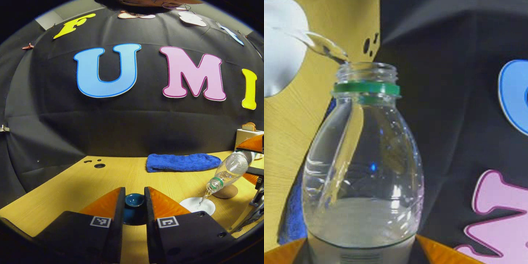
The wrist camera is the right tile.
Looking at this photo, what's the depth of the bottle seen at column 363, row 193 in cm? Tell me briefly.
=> I'd estimate 9.6 cm.
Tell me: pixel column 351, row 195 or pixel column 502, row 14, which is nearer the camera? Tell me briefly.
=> Closer: pixel column 351, row 195
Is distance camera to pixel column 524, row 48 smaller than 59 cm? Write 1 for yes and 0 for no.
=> 1
